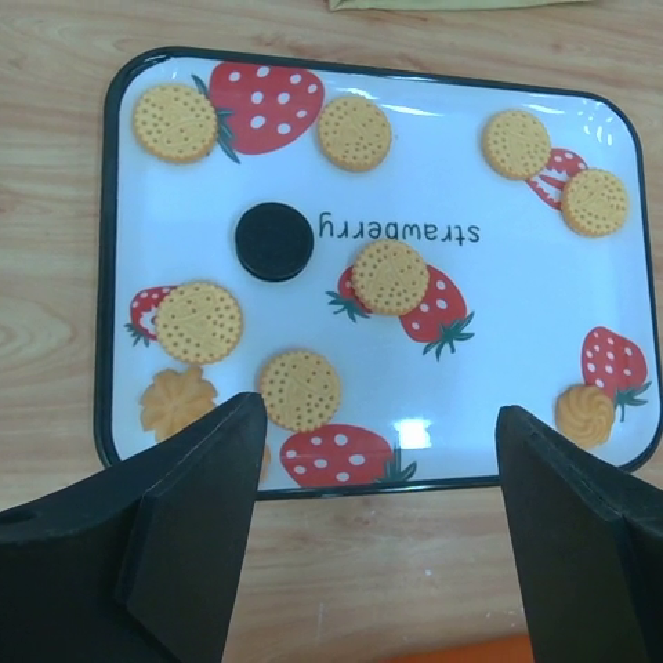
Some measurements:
If the golden round cookie at column 174, row 120 and the black cookie at column 275, row 235 swapped places, would the golden round cookie at column 174, row 120 end up farther left in the picture?
Answer: no
If you edit the photo so the golden round cookie at column 174, row 120 and the black cookie at column 275, row 235 trade places, would the black cookie at column 275, row 235 then be on the left or right of the golden round cookie at column 174, row 120?
Answer: left
